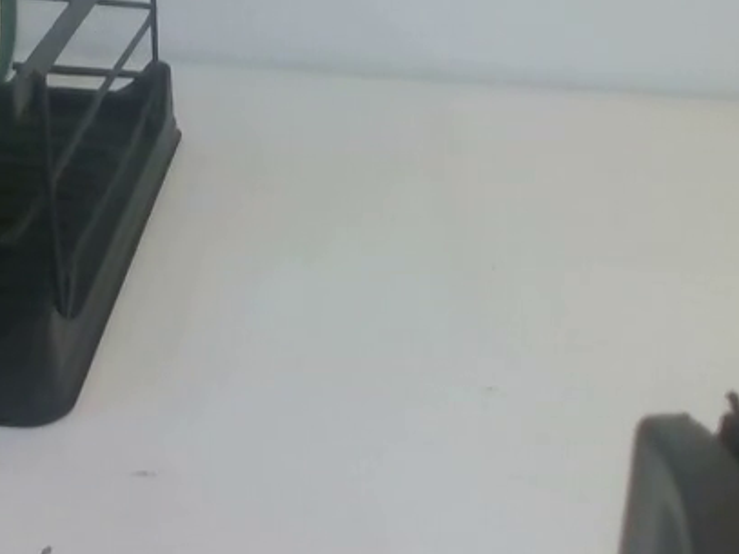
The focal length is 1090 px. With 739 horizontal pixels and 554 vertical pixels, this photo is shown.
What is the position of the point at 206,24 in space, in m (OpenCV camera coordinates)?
(-0.114, -0.177, 0.763)

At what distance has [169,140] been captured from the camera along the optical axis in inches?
24.56

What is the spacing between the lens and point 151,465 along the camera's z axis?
387 mm

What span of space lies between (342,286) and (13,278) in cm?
16.2

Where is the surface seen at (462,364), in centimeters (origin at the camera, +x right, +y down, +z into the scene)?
(3.9, 3.7, 46.4)

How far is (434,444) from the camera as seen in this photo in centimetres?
41.4

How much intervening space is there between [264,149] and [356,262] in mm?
149

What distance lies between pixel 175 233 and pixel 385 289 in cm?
11.5

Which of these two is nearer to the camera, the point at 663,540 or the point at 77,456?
the point at 663,540

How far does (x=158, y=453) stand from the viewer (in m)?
0.39

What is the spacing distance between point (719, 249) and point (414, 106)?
242mm

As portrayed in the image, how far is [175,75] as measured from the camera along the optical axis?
76.2 cm

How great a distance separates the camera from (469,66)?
0.78 m

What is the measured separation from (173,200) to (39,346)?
20.4 cm

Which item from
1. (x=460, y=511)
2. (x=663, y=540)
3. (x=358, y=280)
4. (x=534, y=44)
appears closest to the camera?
(x=663, y=540)

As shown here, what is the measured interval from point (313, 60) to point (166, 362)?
381mm

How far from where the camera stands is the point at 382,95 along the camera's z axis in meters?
0.76

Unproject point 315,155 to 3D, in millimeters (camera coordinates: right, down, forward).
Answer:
(-32, -73, 652)

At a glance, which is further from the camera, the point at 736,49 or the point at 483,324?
the point at 736,49

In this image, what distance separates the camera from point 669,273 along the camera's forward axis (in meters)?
0.55

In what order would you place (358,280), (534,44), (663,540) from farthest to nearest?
1. (534,44)
2. (358,280)
3. (663,540)

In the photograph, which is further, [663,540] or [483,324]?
[483,324]

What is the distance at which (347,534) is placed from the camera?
36.6cm
